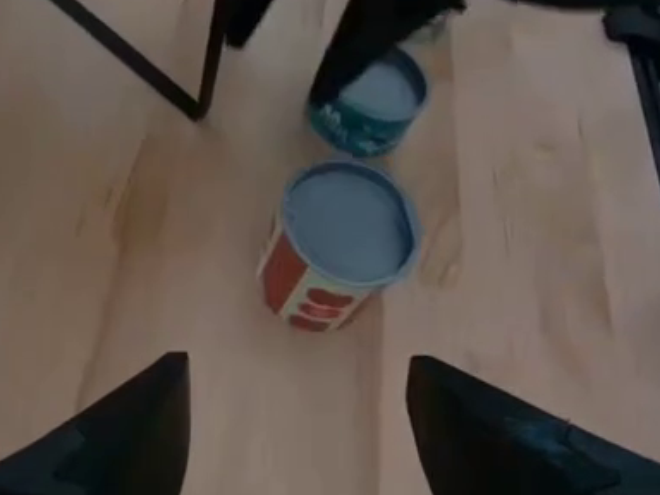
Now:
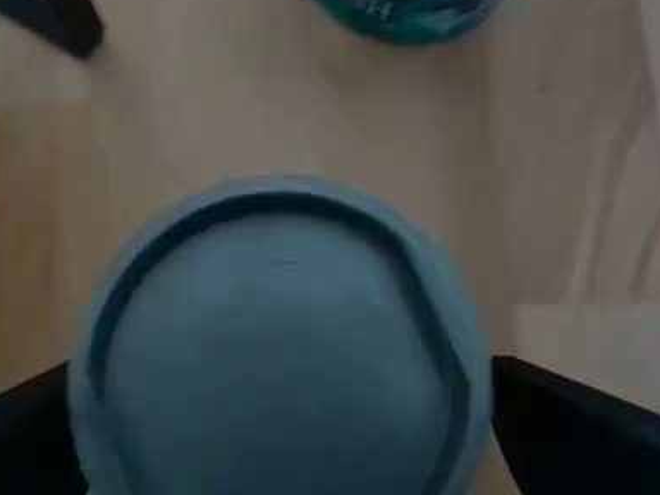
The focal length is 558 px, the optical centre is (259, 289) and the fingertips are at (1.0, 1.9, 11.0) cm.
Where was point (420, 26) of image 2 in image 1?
[358, 146]
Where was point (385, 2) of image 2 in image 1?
[345, 130]
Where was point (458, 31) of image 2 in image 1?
[375, 153]
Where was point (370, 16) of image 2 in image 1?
[337, 136]
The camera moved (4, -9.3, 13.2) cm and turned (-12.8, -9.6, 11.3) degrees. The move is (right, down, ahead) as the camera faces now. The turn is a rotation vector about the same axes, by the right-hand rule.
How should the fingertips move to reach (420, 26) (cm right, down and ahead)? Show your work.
In image 1: (358, 146)
Lens distortion: small
With the camera's turn undone = (358, 146) rotated by (12.8, 9.6, -11.3) degrees = (424, -37)
Parallax in y = -37 - 26 = -63 px
Pixels from centre = -37 - 289 = -326 px
Depth = (focal length × move down - pixels from centre × move ahead) / parallax = (558 × (-9.3) - (-326) × 13.2) / (-63) = (-5189.4 - (-4303.2)) / (-63) = -886.2 / (-63) = 14.1 cm
Right of the camera = (x - centre x) × depth / focal length = (420 - 259) × 14.1 / 558 = 4.1 cm
Down from the camera = (y - centre y) × depth / focal length = (26 - 289) × 14.1 / 558 = -6.6 cm
Offset = (right, down, depth) - fingertips = (4.1, -6.6, 14.1) - (1.0, 1.9, 11.0) = (3.1, -8.5, 3.1) cm
Between the fingers? no
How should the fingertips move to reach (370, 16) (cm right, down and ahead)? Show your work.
In image 1: (337, 136)
Lens distortion: small
With the camera's turn undone = (337, 136) rotated by (12.8, 9.6, -11.3) degrees = (398, -42)
Parallax in y = -42 - 16 = -58 px
Pixels from centre = -42 - 289 = -331 px
Depth = (focal length × move down - pixels from centre × move ahead) / parallax = (558 × (-9.3) - (-331) × 13.2) / (-58) = (-5189.4 - (-4369.2)) / (-58) = -820.2 / (-58) = 14.1 cm
Right of the camera = (x - centre x) × depth / focal length = (370 - 259) × 14.1 / 558 = 2.8 cm
Down from the camera = (y - centre y) × depth / focal length = (16 - 289) × 14.1 / 558 = -6.9 cm
Offset = (right, down, depth) - fingertips = (2.8, -6.9, 14.1) - (1.0, 1.9, 11.0) = (1.8, -8.8, 3.1) cm
Between the fingers? no
